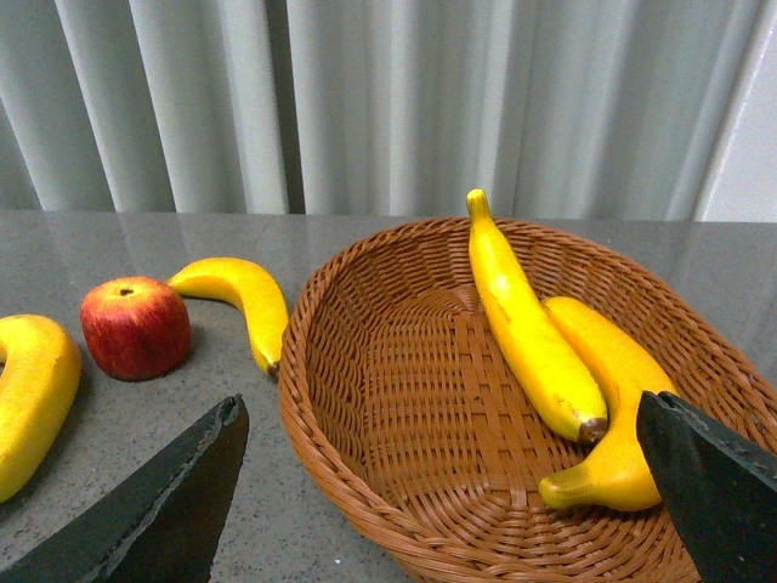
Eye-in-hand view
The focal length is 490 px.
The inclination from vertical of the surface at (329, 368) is 32 degrees.
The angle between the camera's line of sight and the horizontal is 29 degrees.
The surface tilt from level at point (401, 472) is 3 degrees.
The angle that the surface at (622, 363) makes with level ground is 10 degrees.
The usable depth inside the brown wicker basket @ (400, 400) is 5.8 centimetres.
